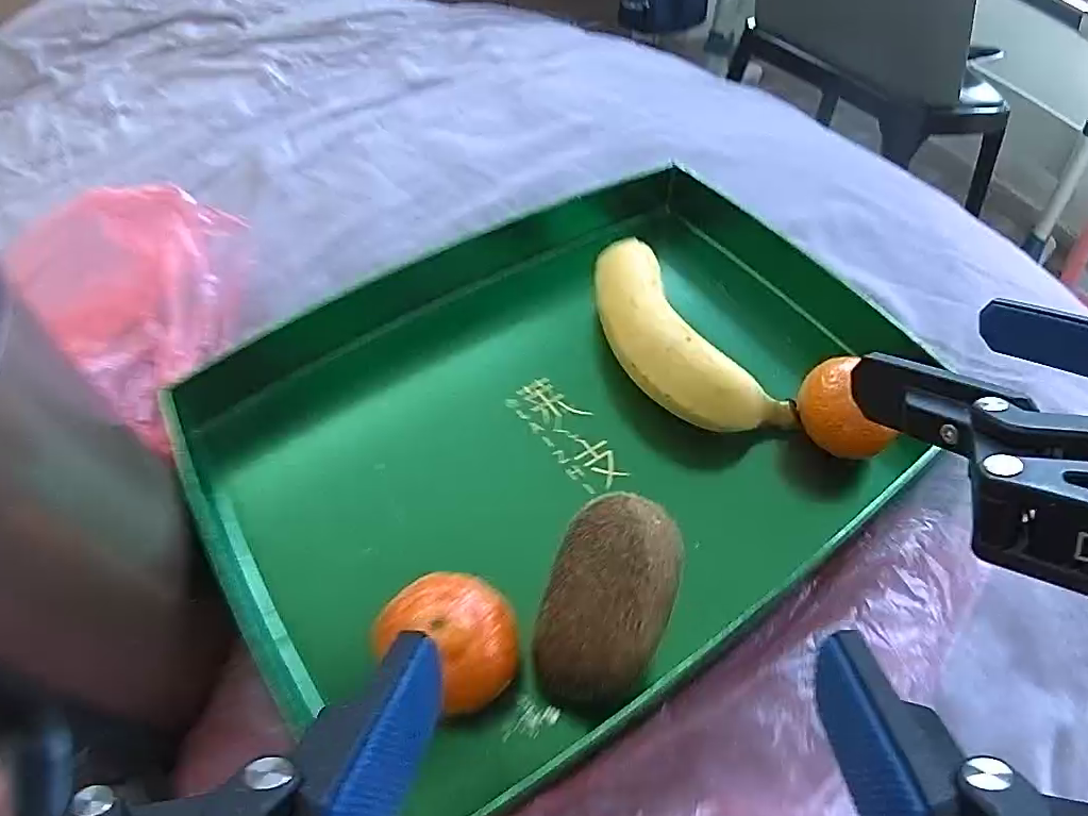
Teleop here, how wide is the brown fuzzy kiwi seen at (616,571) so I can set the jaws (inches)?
1.6 in
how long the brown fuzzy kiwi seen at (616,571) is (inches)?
2.9 in
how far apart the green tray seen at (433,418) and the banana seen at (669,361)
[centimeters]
10.3 cm
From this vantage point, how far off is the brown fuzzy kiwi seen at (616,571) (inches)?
8.1 in
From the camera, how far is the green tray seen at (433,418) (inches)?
10.7 in
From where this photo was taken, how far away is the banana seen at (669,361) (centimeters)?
26.2 cm
